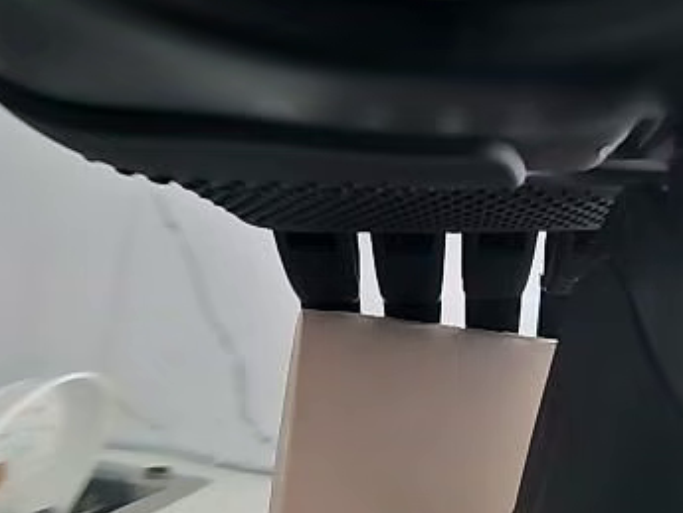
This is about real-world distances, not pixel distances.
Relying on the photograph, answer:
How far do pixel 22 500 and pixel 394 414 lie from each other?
1.381 ft

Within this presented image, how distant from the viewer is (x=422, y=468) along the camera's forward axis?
133mm

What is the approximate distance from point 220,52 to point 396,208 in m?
0.044

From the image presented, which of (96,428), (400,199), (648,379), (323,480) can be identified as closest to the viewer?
(648,379)

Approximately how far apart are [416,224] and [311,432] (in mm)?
61

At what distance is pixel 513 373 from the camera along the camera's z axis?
0.443 feet

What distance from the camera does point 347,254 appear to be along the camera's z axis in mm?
139

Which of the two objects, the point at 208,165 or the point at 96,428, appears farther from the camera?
the point at 96,428

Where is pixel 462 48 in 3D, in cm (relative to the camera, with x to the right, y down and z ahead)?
(1.0, -1.7, 5.1)

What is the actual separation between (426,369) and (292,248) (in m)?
0.040

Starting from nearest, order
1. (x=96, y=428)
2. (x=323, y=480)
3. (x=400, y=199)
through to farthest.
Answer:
1. (x=400, y=199)
2. (x=323, y=480)
3. (x=96, y=428)

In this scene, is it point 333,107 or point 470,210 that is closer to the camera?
point 333,107

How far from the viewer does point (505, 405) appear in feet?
0.441

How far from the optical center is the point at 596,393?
0.197 feet

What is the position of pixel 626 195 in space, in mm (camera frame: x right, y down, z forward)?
(31, -7, 63)

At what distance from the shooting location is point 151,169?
0.078 metres

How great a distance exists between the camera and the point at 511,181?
0.065 meters

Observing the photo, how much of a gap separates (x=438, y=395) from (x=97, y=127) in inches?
3.63

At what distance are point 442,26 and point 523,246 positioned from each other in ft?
0.306

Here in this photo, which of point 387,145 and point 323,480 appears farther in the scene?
point 323,480

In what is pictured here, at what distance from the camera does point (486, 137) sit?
0.191ft

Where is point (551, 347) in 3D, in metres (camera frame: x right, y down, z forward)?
(0.050, 0.021, 0.136)

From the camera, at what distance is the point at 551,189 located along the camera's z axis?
3.13 inches
